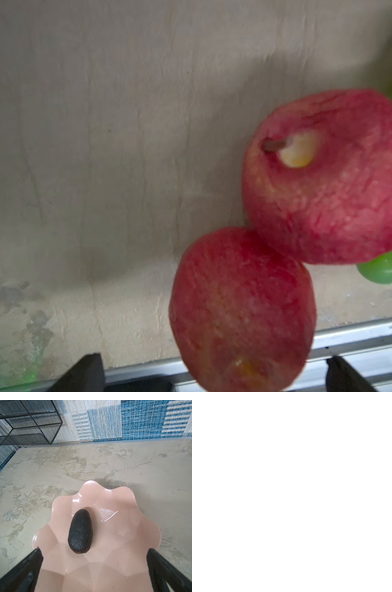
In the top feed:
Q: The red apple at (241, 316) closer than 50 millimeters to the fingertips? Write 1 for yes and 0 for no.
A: 1
